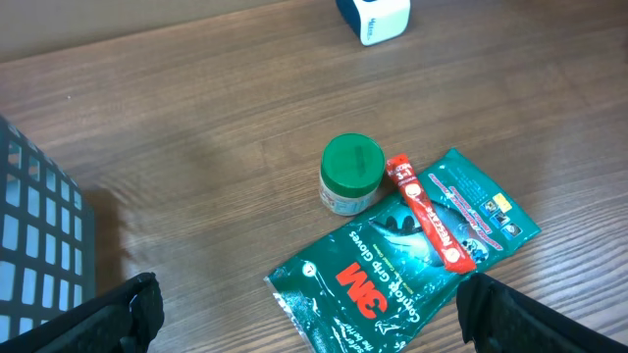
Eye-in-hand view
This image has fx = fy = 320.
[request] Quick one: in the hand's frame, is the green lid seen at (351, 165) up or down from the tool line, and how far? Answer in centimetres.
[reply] Down by 6.0 cm.
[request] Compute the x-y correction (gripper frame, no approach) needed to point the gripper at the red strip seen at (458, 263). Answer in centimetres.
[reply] Right by 15.6 cm, down by 16.2 cm.
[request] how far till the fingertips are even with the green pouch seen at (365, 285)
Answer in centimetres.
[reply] Around 18.0 cm.
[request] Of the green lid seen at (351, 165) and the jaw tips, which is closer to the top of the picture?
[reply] The green lid seen at (351, 165).
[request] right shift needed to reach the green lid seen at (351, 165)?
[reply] Yep.
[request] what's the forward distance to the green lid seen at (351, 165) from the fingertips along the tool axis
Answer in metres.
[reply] Around 0.226 m.
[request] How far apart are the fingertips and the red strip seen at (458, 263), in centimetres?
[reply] Around 29.8 cm.
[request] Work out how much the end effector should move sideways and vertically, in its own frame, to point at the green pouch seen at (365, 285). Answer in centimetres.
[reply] Right by 5.4 cm, down by 17.8 cm.
